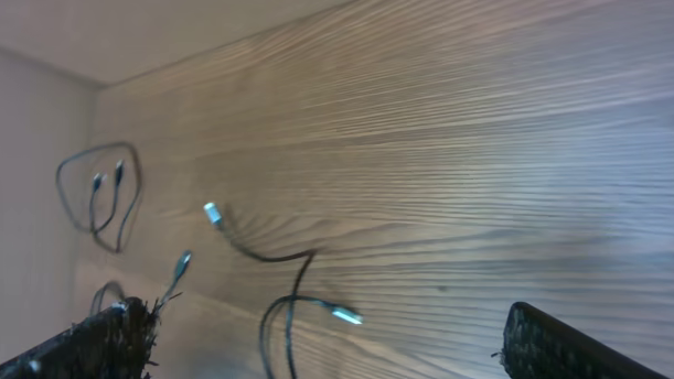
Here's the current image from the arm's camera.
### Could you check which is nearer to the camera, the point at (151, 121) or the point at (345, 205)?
the point at (345, 205)

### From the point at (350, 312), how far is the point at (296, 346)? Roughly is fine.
0.09m

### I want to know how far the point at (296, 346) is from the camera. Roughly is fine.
0.41m

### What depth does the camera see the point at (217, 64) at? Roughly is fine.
0.55m

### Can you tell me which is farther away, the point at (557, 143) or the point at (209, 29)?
the point at (209, 29)

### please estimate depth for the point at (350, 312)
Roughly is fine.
0.37m

